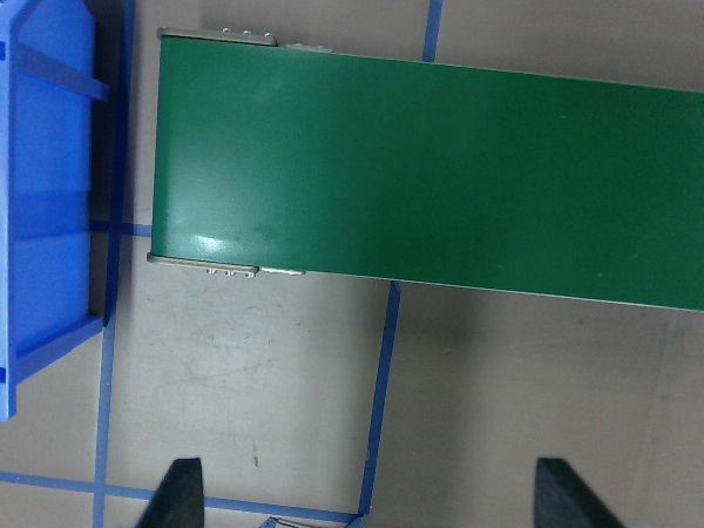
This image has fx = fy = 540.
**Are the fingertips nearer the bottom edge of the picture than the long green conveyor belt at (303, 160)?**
yes

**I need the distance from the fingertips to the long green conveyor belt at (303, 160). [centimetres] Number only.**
26.1

